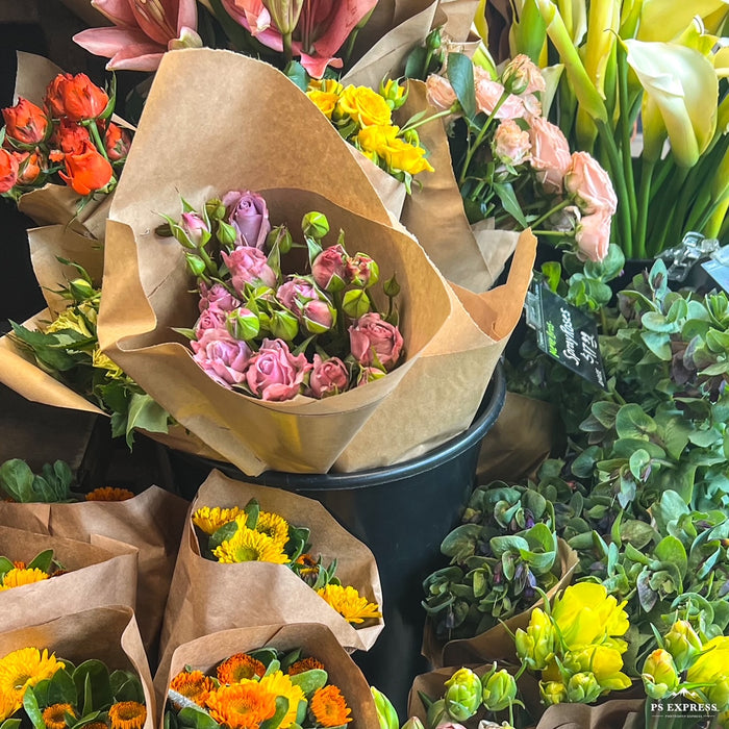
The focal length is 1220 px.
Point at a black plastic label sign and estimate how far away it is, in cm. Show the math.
Location: (566, 333)
Edges: (530, 288), (605, 388)
Span in pixels = √((605 − 530)² + (388 − 288)²) = 125 px
Physical span ≈ 10.7 cm
Distance from the camera = focal length × physical span ÷ span in pixels = 1220 × 10.7 ÷ 125 = 104.4 cm
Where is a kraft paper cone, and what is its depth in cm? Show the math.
Location: (290, 193)
Edges: (205, 49), (290, 471)
Span in pixels = √((290 − 205)² + (471 − 49)²) = 430 px
Physical span ≈ 29.6 cm
Distance from the camera = focal length × physical span ÷ span in pixels = 1220 × 29.6 ÷ 430 = 84.0 cm
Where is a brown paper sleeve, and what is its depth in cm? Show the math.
Location: (265, 581)
Edges: (173, 581), (375, 567)
Span in pixels = √((375 − 173)² + (581 − 567)²) = 202 px
Physical span ≈ 13.5 cm
Distance from the camera = focal length × physical span ÷ span in pixels = 1220 × 13.5 ÷ 202 = 81.5 cm
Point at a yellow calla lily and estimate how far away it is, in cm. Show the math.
Location: (678, 94)
Edges: (656, 42), (703, 151)
Span in pixels = √((703 − 656)² + (151 − 42)²) = 119 px
Physical span ≈ 10.4 cm
Distance from the camera = focal length × physical span ÷ span in pixels = 1220 × 10.4 ÷ 119 = 106.6 cm
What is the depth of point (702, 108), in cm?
109.1
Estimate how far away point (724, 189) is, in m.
1.172
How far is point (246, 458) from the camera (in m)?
0.868
